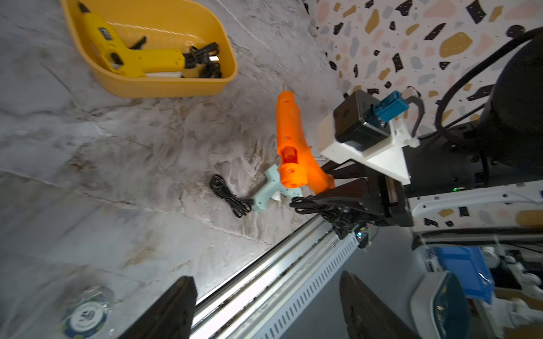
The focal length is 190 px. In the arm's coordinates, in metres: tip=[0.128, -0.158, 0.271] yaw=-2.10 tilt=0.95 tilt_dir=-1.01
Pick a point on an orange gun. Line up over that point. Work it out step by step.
Orange gun: at (300, 171)
Going straight down, the gripper lands at: (178, 259)
Gap right in the picture ≈ 0.063 m
Gap up in the picture ≈ 0.081 m
Picture right, in the arm's axes = (cos(yaw), sin(yaw)) = (cos(-2.10), sin(-2.10)) = (-0.505, -0.863)
Picture up, in the arm's axes = (-sin(yaw), cos(yaw)) = (0.863, -0.505)
Move = gap right · picture right + gap up · picture up = 0.063 · (-0.505, -0.863) + 0.081 · (0.863, -0.505) = (0.038, -0.095) m
New position = tip + move = (0.128, -0.158) + (0.038, -0.095) = (0.166, -0.253) m
Distance to move = √(0.038² + (-0.095)²) = 0.102 m
Lined up already (within 0.02 m)? 0.102 ≥ 0.02, so no
